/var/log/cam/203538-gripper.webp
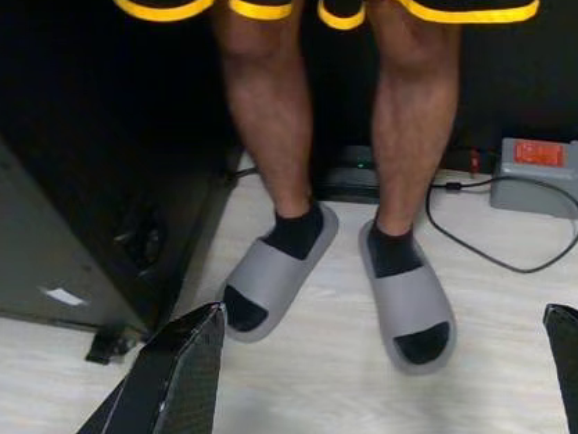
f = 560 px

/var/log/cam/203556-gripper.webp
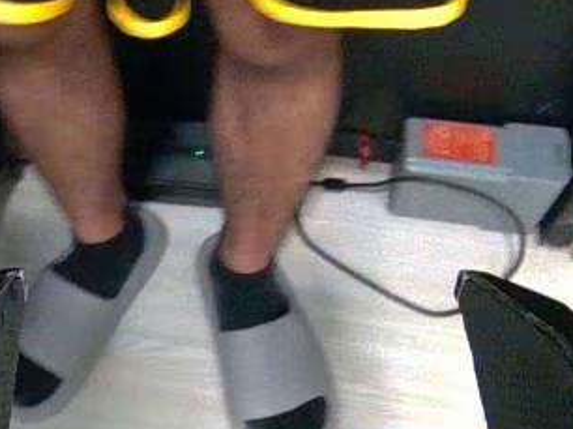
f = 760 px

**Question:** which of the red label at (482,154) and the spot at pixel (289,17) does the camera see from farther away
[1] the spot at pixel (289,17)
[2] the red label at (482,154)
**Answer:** [2] the red label at (482,154)

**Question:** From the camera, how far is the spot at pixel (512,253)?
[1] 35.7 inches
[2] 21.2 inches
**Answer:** [1] 35.7 inches

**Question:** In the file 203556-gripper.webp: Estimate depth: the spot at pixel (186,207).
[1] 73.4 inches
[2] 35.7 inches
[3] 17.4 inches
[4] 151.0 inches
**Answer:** [2] 35.7 inches

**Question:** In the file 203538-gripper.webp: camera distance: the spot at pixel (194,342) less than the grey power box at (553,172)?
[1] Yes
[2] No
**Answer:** [1] Yes

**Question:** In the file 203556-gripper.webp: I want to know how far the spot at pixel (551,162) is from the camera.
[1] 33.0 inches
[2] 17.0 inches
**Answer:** [1] 33.0 inches

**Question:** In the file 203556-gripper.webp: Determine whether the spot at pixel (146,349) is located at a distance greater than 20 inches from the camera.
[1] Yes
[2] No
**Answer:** [1] Yes

